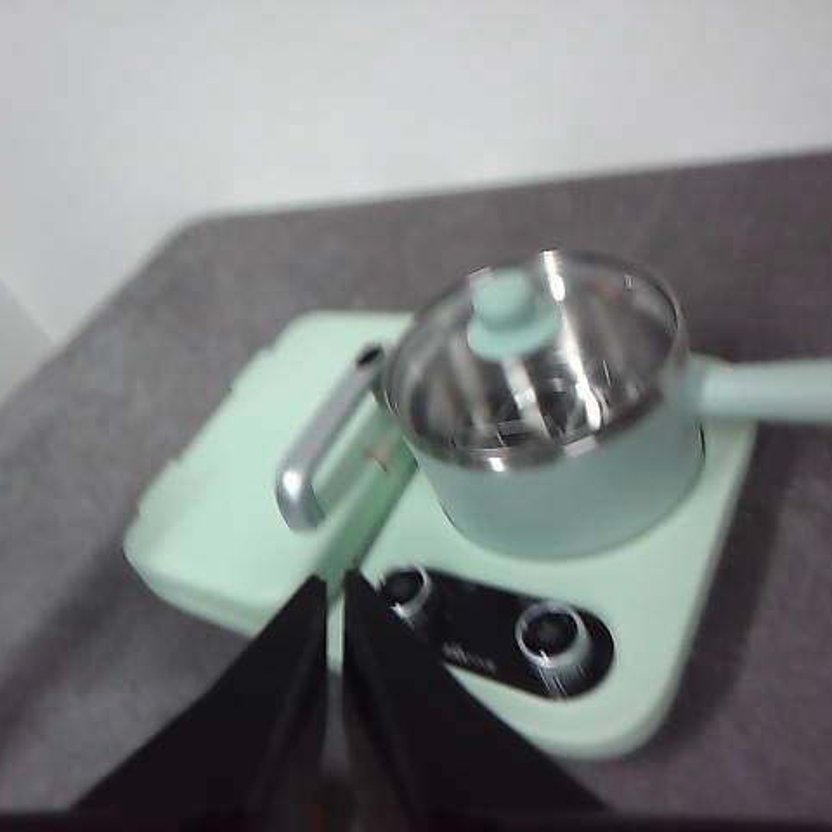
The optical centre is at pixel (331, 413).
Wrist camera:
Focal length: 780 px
> Please state where the knob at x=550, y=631 is relative to the camera as three numbers (x, y, z) in mm, using axes x right, y down, z forward.
(105, 105, 376)
> Could you work out the 3D offset from the gripper's fingertips to the lid? Three numbers please, in mm, along the camera axes: x right, y down, z forward.
(115, -63, 291)
